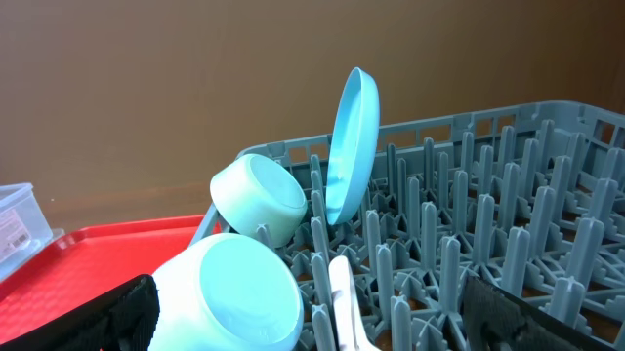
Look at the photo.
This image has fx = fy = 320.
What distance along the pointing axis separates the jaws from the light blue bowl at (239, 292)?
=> 8.7 centimetres
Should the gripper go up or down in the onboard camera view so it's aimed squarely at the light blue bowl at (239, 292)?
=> Down
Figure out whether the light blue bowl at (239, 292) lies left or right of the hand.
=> Left
